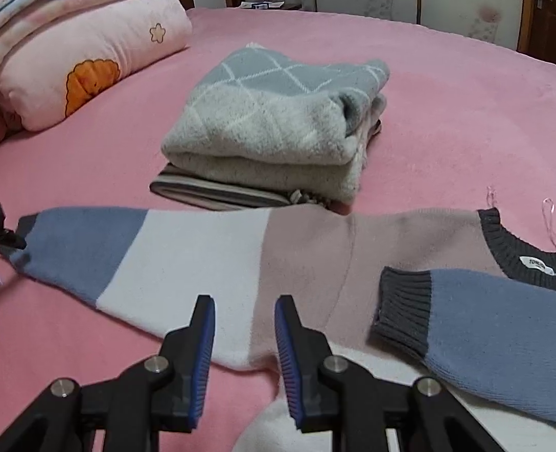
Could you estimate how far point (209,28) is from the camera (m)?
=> 1.128
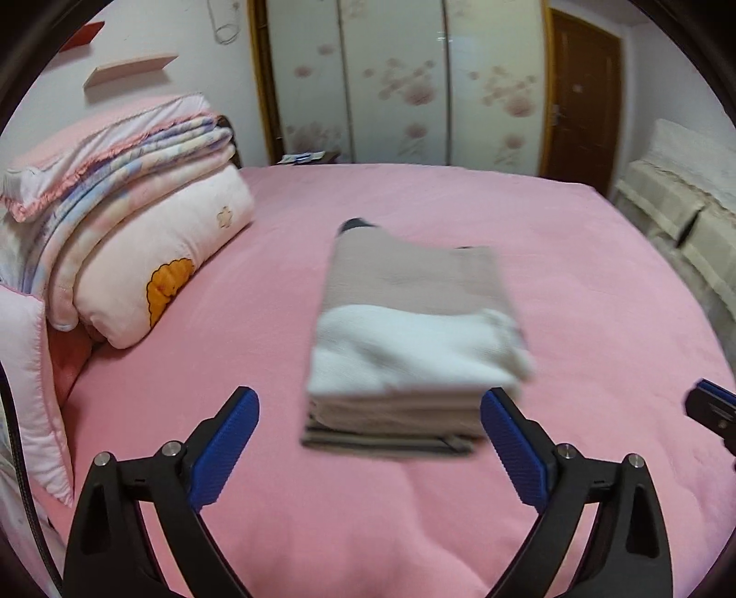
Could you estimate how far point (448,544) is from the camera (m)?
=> 0.227
